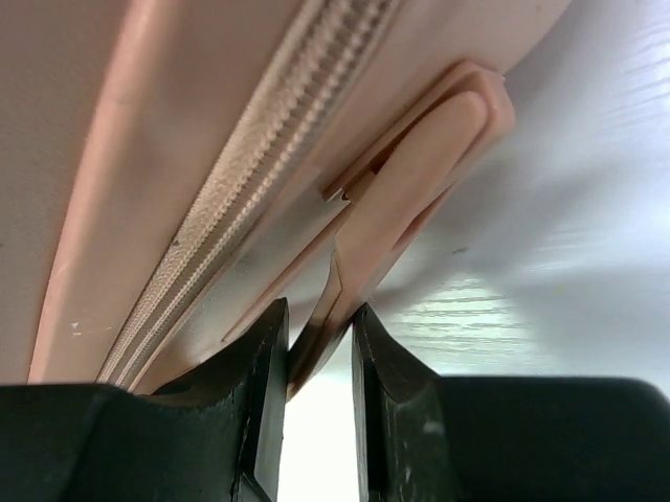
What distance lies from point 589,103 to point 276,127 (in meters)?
0.11

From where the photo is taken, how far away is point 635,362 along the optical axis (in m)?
0.14

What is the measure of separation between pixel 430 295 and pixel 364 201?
0.264ft

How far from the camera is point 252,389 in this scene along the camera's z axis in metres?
0.08

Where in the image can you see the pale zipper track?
[262,136]

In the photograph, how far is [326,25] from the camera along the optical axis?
79mm

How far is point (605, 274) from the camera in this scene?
0.452ft

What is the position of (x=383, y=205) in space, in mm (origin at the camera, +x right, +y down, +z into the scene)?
(15, -14, 109)

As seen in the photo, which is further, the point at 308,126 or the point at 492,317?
the point at 492,317

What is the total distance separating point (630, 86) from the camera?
12.3 cm

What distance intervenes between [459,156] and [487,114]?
1.2cm

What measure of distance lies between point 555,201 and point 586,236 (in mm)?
16

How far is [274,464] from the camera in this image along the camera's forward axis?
0.343ft

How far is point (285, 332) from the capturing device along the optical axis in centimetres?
12.3

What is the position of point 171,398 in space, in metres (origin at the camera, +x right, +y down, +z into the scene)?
(-0.024, 0.022, 0.062)

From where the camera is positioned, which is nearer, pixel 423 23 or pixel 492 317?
pixel 423 23

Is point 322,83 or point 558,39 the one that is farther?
point 558,39

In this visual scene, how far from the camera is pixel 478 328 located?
16.9 centimetres
